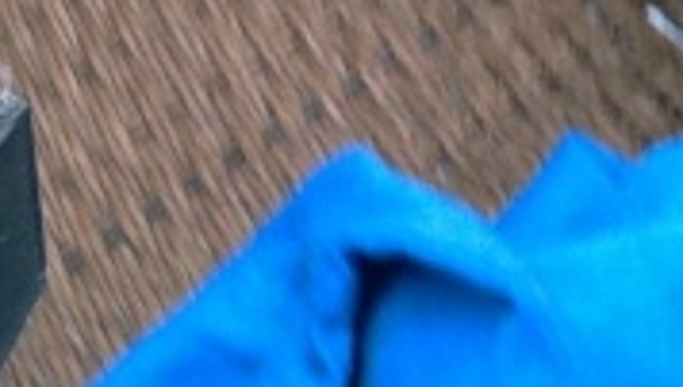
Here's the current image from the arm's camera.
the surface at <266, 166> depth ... 0.211m
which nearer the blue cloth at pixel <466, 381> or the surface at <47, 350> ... the blue cloth at pixel <466, 381>
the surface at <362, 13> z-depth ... 0.227m
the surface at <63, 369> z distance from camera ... 0.192m
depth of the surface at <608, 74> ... 0.220m
